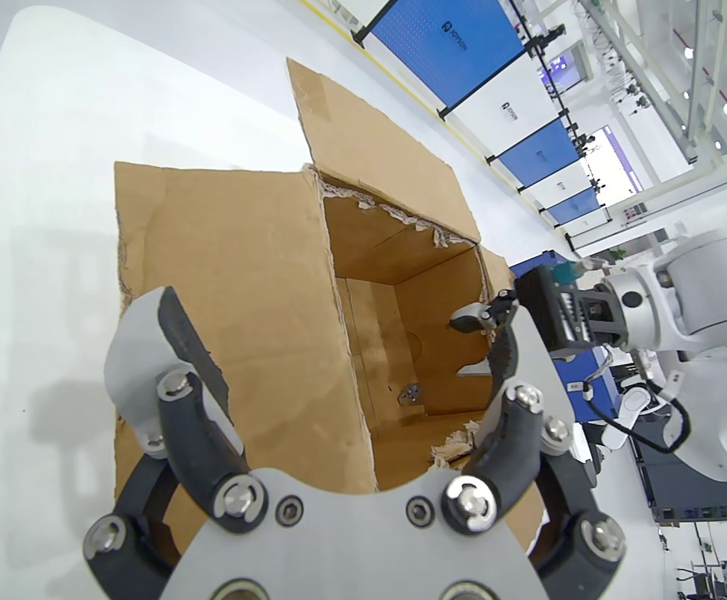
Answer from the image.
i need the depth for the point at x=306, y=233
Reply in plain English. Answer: From where the picture was taken, the point at x=306, y=233 is about 7.9 inches away.
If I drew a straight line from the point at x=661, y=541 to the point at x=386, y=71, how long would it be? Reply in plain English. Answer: Measured point to point, the point at x=661, y=541 and the point at x=386, y=71 are 292.1 inches apart.
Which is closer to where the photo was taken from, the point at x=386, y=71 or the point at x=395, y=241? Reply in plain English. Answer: Of the point at x=386, y=71 and the point at x=395, y=241, the camera is closer to the point at x=395, y=241.
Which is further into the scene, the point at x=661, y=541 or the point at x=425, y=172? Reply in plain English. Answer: Of the point at x=661, y=541 and the point at x=425, y=172, the one farther from the camera is the point at x=661, y=541.
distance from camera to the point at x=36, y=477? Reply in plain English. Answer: The distance between the lens and the point at x=36, y=477 is 6.8 inches.
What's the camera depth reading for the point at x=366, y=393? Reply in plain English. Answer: The camera sees the point at x=366, y=393 at a depth of 15.9 inches.
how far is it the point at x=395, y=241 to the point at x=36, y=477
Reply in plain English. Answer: The segment joining the point at x=395, y=241 and the point at x=36, y=477 has a length of 14.2 inches.
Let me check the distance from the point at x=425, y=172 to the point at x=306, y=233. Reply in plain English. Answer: Taking depth into account, the point at x=425, y=172 and the point at x=306, y=233 are 9.2 inches apart.
